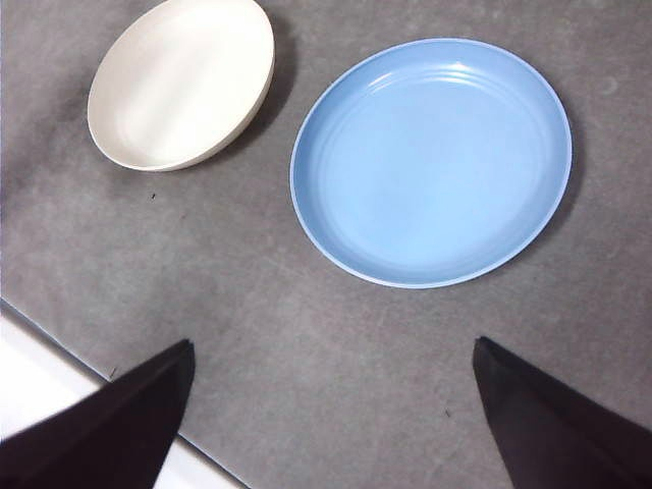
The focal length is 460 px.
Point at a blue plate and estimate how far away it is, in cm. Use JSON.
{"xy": [431, 165], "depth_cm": 35.0}
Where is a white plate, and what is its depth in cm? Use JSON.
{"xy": [181, 82], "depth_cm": 45.8}
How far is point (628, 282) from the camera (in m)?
0.288
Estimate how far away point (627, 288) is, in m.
0.287
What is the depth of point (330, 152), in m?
0.375
